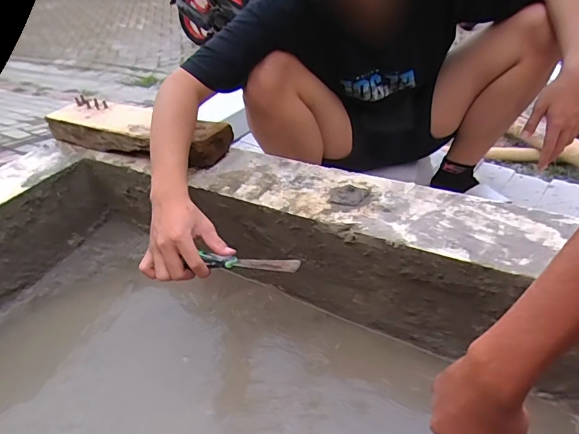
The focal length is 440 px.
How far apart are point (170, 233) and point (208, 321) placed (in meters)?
0.251

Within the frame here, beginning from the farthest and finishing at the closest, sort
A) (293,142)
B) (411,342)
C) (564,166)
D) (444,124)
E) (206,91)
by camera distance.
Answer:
(564,166) → (444,124) → (293,142) → (206,91) → (411,342)

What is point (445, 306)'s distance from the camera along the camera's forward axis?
2.018 feet

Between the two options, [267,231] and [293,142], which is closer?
[267,231]

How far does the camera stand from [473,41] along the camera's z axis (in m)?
0.915

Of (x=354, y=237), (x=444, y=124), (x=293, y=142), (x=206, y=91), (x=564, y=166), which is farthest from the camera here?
(x=564, y=166)

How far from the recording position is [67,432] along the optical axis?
65.9 cm

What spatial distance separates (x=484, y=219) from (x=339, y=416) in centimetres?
34.5

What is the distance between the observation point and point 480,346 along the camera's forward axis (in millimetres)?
340

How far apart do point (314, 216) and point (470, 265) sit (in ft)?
0.746

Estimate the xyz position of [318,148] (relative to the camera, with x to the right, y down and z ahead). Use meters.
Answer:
(0.060, -0.143, 0.926)

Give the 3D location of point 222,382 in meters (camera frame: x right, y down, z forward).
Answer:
(-0.105, 0.260, 0.695)

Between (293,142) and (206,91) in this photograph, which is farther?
(293,142)

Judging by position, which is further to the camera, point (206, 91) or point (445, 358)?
point (206, 91)

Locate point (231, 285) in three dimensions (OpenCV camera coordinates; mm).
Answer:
(-112, 132, 855)

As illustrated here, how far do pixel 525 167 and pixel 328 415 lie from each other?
1.301m

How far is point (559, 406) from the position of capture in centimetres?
58.8

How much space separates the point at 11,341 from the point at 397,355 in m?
0.718

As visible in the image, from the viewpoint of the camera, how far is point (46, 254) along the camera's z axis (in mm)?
918

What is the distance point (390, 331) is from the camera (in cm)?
71.2

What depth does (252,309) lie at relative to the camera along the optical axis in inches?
31.65

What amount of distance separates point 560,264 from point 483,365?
94 mm

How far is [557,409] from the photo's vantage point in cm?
58.8
